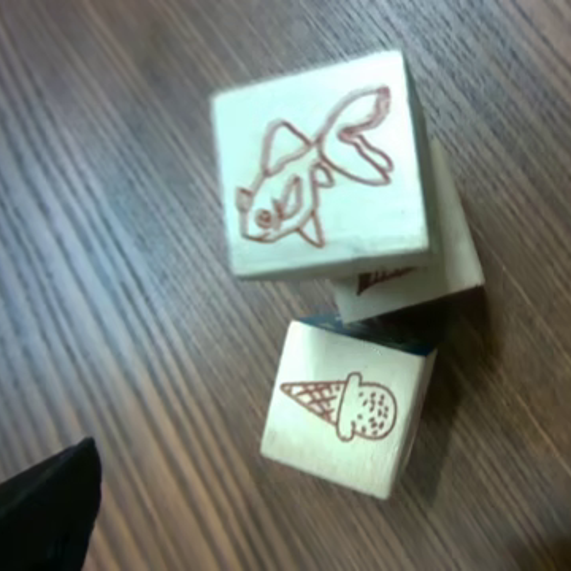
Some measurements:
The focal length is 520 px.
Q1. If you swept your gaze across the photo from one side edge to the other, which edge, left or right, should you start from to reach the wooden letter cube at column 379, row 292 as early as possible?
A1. right

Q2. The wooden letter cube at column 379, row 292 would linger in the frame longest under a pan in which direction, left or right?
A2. right

